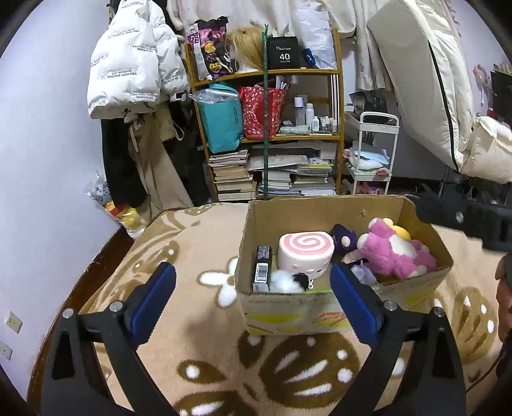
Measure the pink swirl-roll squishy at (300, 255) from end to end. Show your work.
Real span ≈ 7.4 cm
Endpoints: (277, 255), (332, 255)
Span in pixels = 332 - 277 = 55 px
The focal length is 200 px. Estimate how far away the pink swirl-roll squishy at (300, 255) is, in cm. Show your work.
Distance = focal length × real span / span in pixels = 200 × 7.4 / 55 = 26.9 cm
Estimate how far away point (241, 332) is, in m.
0.214
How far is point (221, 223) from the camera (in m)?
0.415
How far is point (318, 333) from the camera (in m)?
0.202
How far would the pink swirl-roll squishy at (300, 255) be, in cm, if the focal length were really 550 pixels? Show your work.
Distance = focal length × real span / span in pixels = 550 × 7.4 / 55 = 74.0 cm
